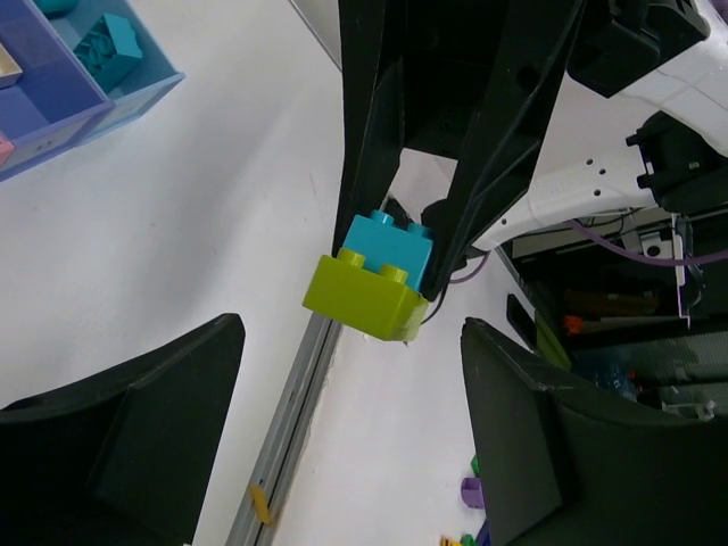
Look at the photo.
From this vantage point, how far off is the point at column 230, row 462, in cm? 39.3
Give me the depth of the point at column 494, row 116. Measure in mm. 148
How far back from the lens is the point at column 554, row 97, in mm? 164
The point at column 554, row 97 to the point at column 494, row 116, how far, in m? 0.034
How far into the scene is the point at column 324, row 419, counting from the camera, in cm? 48.6
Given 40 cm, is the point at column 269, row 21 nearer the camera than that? No
